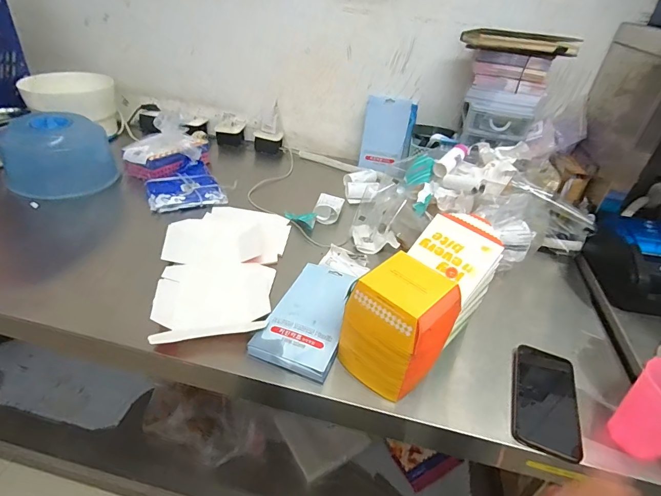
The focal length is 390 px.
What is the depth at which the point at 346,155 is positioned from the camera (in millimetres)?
1162

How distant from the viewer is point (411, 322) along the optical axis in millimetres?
443

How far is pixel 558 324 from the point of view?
87.7cm

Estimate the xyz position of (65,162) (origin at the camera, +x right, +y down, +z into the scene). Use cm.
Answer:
(-58.3, -18.9, 85.2)

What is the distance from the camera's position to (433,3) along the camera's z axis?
3.000 feet

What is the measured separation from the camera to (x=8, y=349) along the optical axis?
1202 millimetres

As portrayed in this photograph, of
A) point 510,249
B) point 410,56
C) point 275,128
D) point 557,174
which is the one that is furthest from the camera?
point 275,128

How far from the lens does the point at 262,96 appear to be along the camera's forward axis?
1.15 m

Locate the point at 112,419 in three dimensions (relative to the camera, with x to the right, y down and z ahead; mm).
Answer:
(-607, 477, 1077)

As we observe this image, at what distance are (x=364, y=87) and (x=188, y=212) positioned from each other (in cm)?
58.1

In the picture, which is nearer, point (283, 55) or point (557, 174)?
point (557, 174)

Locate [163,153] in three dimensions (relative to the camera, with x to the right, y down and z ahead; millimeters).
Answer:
(-404, -228, 936)

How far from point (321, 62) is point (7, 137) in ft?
2.49

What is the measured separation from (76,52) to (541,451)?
150.8 cm

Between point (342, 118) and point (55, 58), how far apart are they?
2.828ft

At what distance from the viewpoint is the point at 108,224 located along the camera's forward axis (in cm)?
94.4

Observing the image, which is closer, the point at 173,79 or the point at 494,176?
the point at 494,176

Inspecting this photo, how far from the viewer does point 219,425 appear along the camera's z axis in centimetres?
100.8

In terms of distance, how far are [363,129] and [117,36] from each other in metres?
0.77

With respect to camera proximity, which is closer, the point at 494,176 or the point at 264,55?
the point at 494,176

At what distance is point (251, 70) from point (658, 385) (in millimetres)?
1126

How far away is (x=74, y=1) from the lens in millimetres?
1144

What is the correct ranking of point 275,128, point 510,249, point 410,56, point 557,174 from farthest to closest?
1. point 275,128
2. point 410,56
3. point 557,174
4. point 510,249
